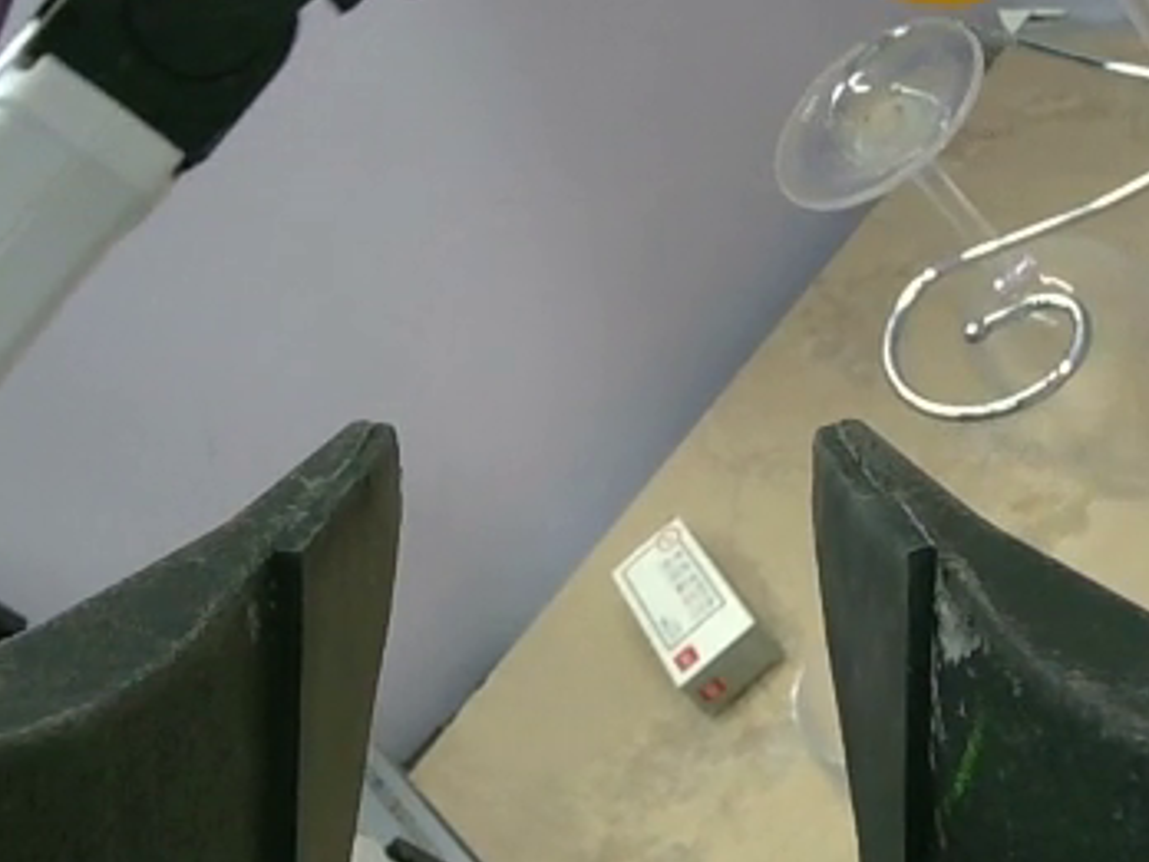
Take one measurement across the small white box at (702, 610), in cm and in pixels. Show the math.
True size: about 5.4 cm
Opposite edges: (654, 648), (730, 590)
Size in pixels = sqrt((730 - 654)^2 + (648 - 590)^2) = 96 px
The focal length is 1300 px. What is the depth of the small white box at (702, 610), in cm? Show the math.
Depth = focal length * true size / size in pixels = 1300 * 5.4 / 96 = 73.1 cm
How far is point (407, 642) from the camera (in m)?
0.873
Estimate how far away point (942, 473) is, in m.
0.742
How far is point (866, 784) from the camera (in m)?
0.118
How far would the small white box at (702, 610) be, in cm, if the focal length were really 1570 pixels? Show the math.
Depth = focal length * true size / size in pixels = 1570 * 5.4 / 96 = 88.3 cm
